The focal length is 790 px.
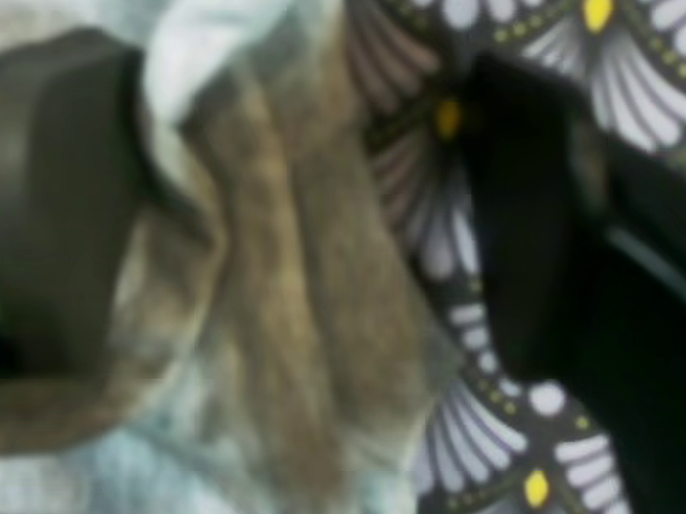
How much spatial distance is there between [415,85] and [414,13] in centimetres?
1.1

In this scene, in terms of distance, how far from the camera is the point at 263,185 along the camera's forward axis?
4.62 inches

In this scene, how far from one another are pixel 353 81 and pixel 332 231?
0.023 metres

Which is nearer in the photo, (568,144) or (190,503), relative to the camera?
(568,144)

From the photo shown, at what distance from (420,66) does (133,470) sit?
7.6cm

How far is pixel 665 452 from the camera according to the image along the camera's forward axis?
0.079 m

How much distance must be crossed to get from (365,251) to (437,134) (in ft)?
0.070

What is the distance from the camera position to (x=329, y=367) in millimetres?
128

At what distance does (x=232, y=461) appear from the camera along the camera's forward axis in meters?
0.123

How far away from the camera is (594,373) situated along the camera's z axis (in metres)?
0.087

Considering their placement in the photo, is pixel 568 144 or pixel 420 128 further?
pixel 420 128

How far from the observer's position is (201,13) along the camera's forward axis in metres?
0.094

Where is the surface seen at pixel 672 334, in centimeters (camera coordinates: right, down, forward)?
(2.9, 0.7, 7.4)

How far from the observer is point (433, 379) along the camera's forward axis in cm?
13.3

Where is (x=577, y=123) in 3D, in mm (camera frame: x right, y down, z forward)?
(24, -14, 82)

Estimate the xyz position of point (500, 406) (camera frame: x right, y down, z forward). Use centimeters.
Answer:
(2.6, 2.4, 13.7)

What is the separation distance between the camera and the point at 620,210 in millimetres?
79

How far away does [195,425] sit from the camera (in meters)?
0.123

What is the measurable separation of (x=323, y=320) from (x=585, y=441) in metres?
0.049

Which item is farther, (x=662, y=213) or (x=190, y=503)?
(x=190, y=503)
